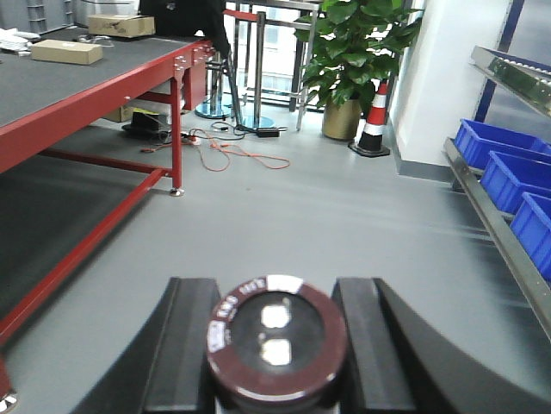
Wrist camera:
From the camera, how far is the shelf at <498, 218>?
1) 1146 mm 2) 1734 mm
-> 2
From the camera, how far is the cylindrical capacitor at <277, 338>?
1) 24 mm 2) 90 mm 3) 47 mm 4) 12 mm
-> 2
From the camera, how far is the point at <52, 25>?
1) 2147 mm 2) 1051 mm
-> 1
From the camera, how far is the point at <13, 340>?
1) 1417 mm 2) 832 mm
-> 1
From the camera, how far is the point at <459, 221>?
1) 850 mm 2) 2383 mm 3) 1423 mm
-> 2
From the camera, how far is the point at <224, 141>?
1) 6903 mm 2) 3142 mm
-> 2
